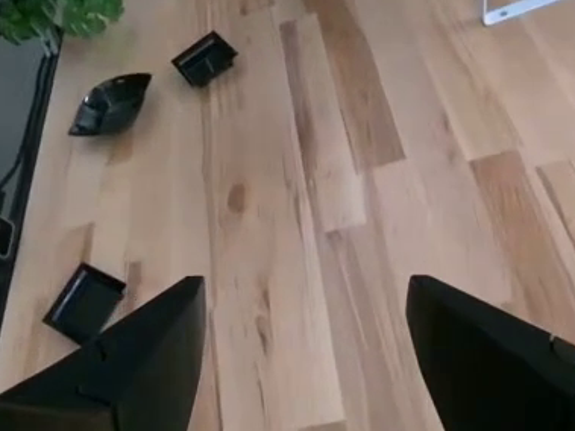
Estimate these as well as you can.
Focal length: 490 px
### Given the spot at column 431, row 188 and the spot at column 193, row 114, return the one farther from the camera.
spot at column 193, row 114

### Which has more distance from the camera: the spot at column 166, row 242 or the spot at column 207, row 28?
spot at column 207, row 28

### The spot at column 396, row 18 or the spot at column 144, row 334: which one is nearer the camera?
spot at column 144, row 334

### Less than 100 centimetres between the lens and the spot at column 122, row 313? (Y/N)
Y

### How far is it from the spot at column 144, row 334 over to the spot at column 207, row 28? In cm, please.
58.5

### Please determine how far apart the spot at column 431, row 188 and the spot at column 193, row 114 are. In cm, please.
26.7

